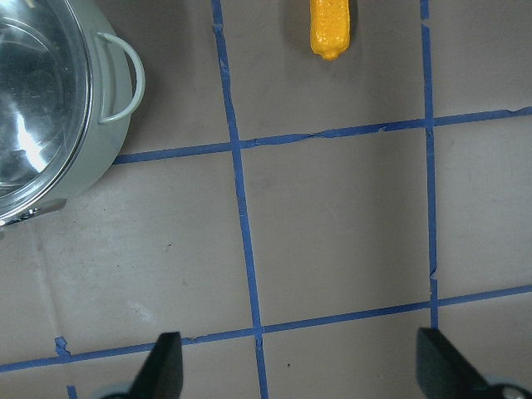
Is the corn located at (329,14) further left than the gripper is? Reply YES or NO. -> NO
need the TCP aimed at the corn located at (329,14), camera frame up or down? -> up
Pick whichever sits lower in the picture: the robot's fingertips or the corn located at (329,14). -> the robot's fingertips
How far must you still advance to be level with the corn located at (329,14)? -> 10.2 in
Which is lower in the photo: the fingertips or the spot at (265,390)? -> the spot at (265,390)
